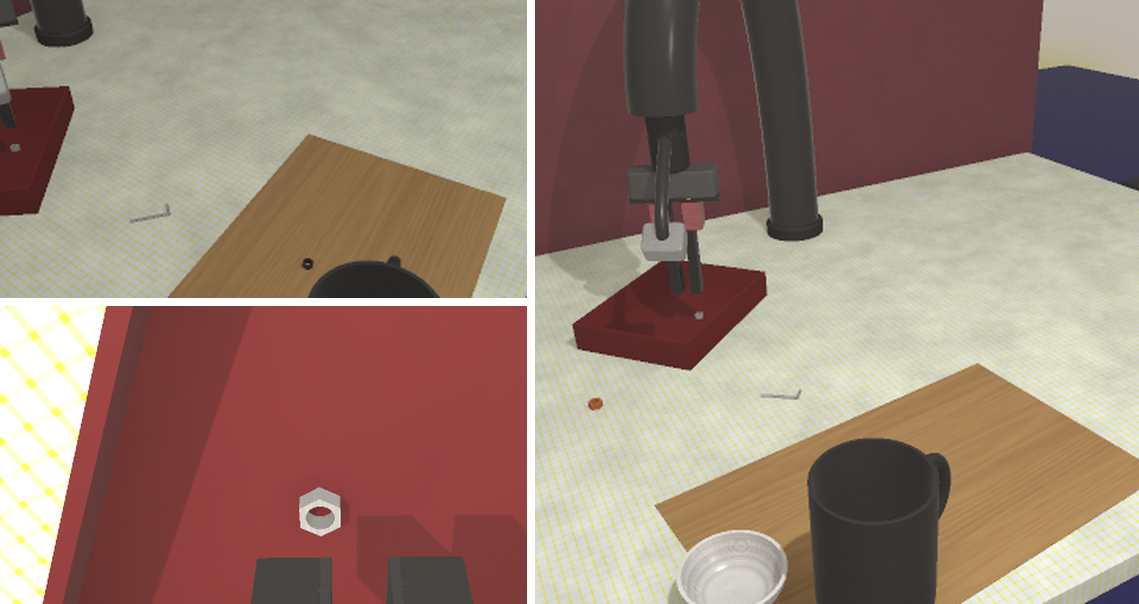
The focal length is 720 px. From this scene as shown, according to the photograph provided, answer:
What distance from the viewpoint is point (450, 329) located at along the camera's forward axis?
0.145 meters

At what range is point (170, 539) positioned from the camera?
18.1cm

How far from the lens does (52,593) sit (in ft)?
0.491

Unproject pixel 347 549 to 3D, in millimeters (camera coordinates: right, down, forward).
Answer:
(21, 24, 179)

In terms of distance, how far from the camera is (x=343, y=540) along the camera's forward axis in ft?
0.582

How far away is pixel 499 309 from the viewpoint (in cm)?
14.2

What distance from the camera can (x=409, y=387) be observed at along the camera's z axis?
15.3 cm

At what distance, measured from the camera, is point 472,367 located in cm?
15.0

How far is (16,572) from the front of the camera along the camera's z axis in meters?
0.194

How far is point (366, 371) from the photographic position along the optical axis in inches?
5.99
